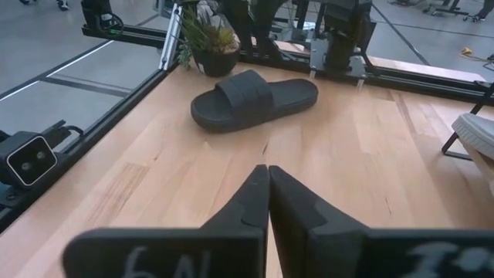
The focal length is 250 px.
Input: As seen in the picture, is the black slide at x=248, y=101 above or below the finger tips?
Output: above
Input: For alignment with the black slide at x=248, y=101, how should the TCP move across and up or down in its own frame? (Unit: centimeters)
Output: left: 0.9 centimeters / down: 2.6 centimeters
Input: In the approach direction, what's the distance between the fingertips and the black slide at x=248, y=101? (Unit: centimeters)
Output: 27.2 centimeters
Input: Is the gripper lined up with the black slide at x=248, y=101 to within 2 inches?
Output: yes
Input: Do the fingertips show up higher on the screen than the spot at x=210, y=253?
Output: yes
